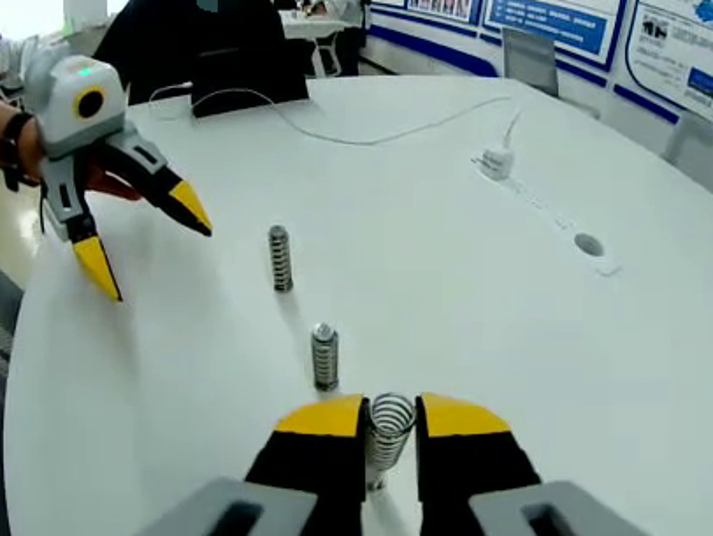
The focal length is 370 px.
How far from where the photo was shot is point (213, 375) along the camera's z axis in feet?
0.768

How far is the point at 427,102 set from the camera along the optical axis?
0.696m

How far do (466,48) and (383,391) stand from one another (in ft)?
9.971

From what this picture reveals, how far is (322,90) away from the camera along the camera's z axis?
0.714 metres

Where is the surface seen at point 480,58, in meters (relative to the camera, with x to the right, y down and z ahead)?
(0.944, -1.611, 2.424)

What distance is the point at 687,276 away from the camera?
1.079 feet

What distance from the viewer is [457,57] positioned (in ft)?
8.654

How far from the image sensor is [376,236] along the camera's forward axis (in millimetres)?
359

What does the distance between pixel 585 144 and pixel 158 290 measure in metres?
0.774

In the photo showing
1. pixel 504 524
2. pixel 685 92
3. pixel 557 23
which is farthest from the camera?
pixel 557 23

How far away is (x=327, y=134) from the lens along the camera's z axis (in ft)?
1.760

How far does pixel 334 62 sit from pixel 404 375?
2355 millimetres

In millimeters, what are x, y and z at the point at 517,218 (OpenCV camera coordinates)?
(185, -54, 397)

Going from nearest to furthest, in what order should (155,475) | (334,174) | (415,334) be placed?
(155,475), (415,334), (334,174)

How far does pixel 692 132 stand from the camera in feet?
1.832

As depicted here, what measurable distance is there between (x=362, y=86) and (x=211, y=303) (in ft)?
2.141

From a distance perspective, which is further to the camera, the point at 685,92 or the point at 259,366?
the point at 685,92

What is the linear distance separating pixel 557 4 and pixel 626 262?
2.258 meters

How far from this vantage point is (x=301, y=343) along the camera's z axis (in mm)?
262

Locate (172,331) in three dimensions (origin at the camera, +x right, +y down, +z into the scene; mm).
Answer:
(-141, 51, 257)

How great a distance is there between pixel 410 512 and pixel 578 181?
1.704 feet

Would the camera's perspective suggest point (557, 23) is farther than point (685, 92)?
Yes

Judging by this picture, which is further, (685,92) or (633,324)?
(685,92)
